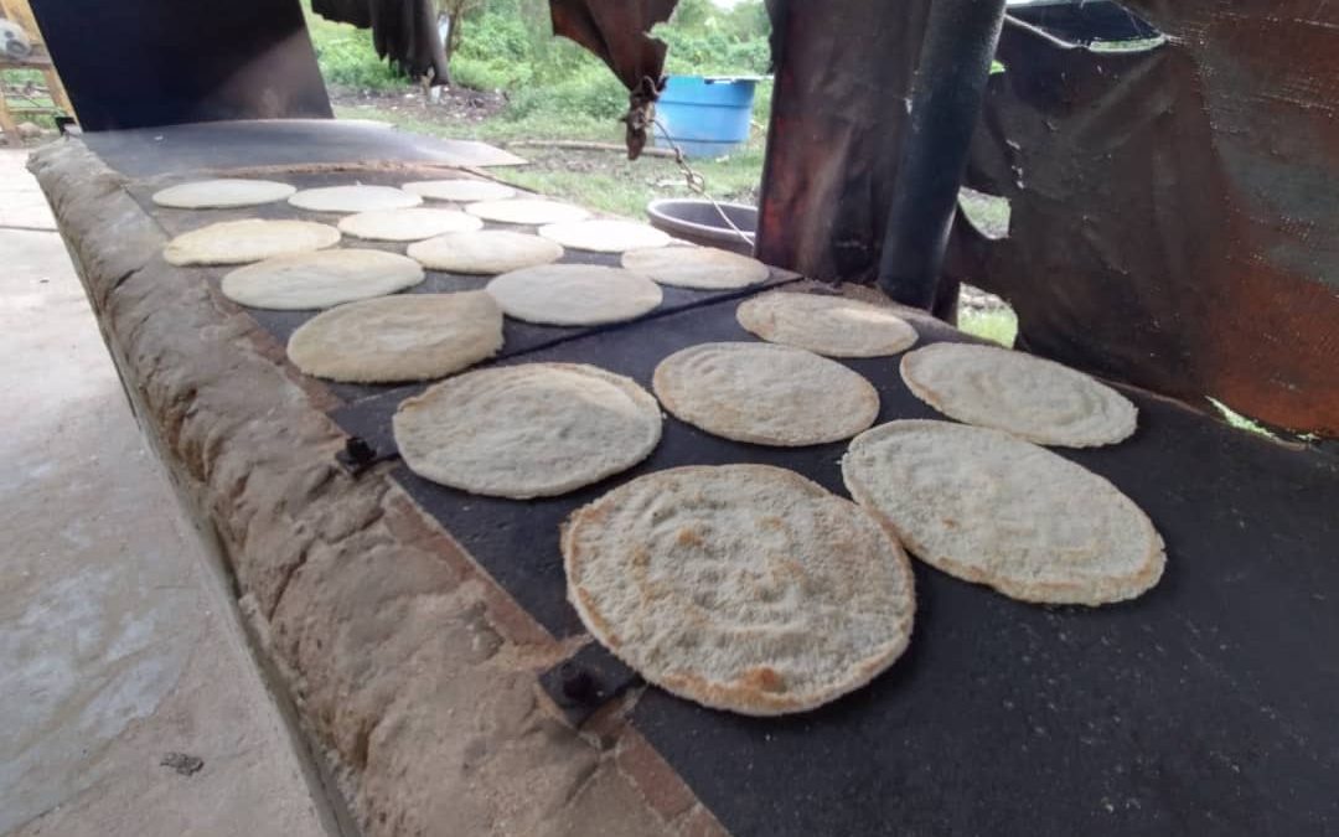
Measure the round flatbread located at (x=739, y=585) for me, longest side. 0.270 m
Depth of the round flatbread located at (x=739, y=585) from the viewer? 0.602 m
